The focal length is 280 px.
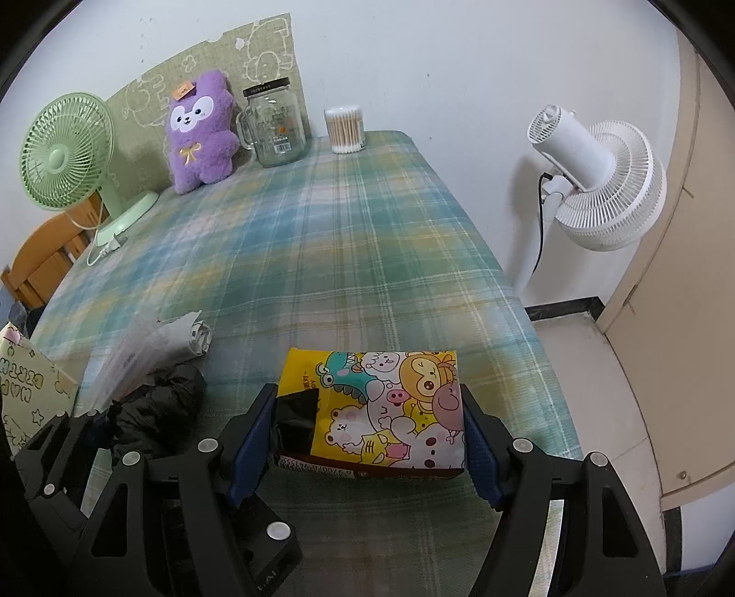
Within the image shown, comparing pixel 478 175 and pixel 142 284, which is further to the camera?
pixel 478 175

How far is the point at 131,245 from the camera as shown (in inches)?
12.19

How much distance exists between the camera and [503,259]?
723mm

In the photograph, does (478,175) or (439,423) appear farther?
(478,175)

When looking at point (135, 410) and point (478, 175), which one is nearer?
point (135, 410)

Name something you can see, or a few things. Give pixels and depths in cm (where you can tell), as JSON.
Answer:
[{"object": "purple plush toy", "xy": [199, 133], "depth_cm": 33.1}, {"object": "white fan", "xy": [597, 183]}, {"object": "yellow cartoon tissue pack", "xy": [391, 408], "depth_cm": 9.6}, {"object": "glass jar", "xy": [273, 126]}, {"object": "green fan", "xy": [64, 152]}]

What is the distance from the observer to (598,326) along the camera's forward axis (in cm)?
92.5

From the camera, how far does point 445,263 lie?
7.58 inches

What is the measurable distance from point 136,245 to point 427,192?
1.314 ft

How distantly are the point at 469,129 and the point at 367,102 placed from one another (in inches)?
8.31

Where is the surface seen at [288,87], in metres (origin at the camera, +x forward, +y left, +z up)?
(0.308, 0.115, 0.341)

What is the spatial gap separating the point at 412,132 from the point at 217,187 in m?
0.370

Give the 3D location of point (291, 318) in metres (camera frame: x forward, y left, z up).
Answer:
(0.176, 0.047, -0.001)

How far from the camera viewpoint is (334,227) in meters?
0.239

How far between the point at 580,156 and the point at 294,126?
0.465m

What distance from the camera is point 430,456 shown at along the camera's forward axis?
85 millimetres

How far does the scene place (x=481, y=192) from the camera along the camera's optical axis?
567 mm

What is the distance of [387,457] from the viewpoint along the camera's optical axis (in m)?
0.087
